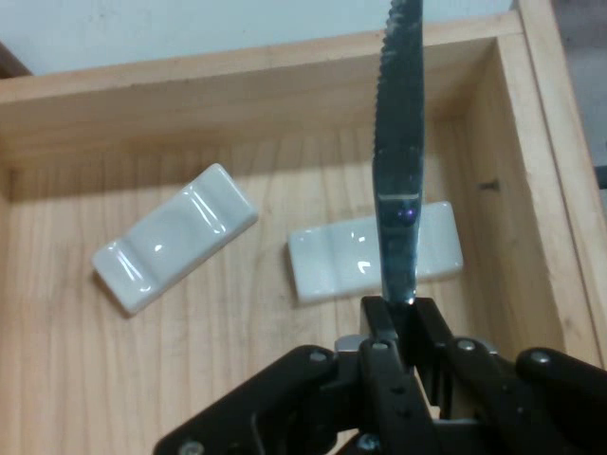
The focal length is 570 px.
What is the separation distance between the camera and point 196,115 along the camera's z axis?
1.242ft

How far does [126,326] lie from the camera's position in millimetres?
387

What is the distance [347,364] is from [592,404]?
0.052 metres

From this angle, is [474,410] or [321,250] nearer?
[474,410]

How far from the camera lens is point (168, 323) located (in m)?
0.385

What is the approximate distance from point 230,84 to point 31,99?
12.0 centimetres

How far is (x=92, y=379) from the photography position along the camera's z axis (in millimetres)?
378

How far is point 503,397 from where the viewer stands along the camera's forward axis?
108 mm

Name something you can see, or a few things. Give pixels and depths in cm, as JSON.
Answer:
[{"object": "knife", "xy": [398, 142], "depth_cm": 16.2}]

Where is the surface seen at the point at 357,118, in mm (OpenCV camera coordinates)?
(37, -76, 403)

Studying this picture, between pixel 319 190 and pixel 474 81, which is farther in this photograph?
pixel 319 190

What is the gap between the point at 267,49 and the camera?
0.345 meters

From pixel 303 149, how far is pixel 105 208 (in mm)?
149

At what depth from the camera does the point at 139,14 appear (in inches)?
18.57

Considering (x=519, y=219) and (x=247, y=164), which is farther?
(x=247, y=164)

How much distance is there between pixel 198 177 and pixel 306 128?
0.275 feet

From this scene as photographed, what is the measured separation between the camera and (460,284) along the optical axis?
377mm

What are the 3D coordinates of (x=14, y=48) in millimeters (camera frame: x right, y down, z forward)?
(-236, -146, 472)
